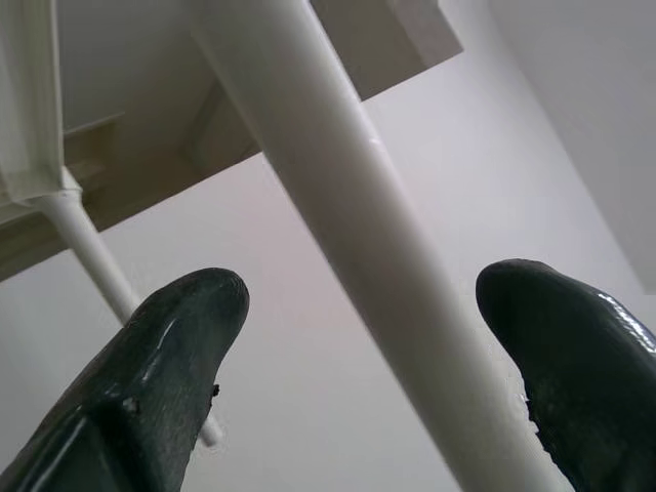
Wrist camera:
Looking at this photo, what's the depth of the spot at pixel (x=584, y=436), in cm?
Estimated at 6.6 centimetres.

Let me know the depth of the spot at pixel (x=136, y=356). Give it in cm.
Depth: 6.1 centimetres.

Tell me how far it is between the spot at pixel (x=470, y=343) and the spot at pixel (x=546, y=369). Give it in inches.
Somewhere around 0.9 inches.

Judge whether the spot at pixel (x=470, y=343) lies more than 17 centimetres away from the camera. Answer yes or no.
no

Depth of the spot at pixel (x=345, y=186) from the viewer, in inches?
About 3.3 inches from the camera.

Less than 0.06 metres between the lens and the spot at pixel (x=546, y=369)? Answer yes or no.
no

